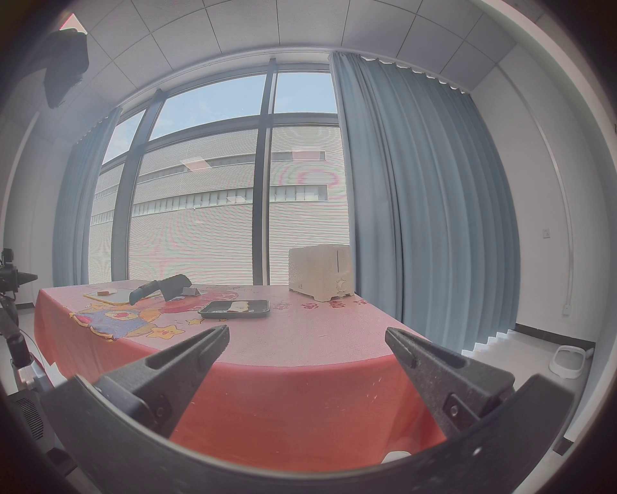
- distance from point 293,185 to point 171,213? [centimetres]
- 100.4 centimetres
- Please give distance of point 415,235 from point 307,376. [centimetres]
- 106.6 centimetres
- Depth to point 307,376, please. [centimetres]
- 16.3 centimetres
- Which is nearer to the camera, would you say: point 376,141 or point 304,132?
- point 376,141
